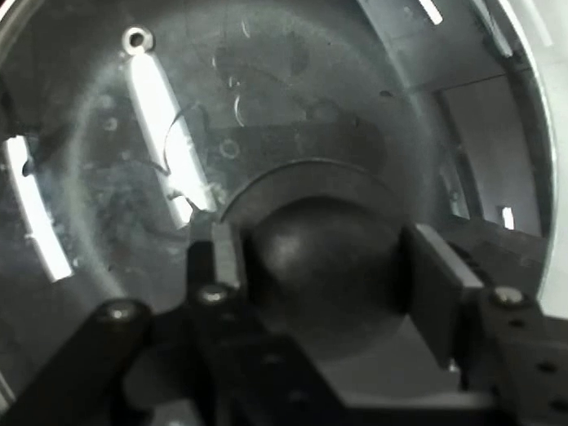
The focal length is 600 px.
**Question:** Give the depth of pixel (426,341) relative to the camera.
1) 29 cm 2) 16 cm
**Answer:** 2

**Question:** Report the depth value at pixel (305,49).
1) 21 cm 2) 39 cm
**Answer:** 1

**Question:** How far are pixel (70,208) and pixel (305,49) from each other?
1) 11 cm 2) 37 cm 3) 20 cm
**Answer:** 1

